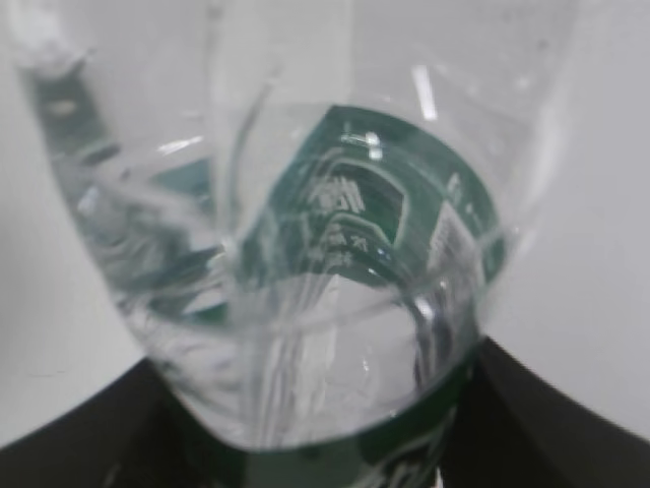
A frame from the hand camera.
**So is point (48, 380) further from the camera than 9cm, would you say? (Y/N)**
Y

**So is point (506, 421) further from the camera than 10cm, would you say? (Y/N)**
N

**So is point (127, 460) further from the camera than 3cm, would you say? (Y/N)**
Y

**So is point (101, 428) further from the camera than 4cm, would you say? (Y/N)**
Y

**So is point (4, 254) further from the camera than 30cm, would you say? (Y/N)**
N

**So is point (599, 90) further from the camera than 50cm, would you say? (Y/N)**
N

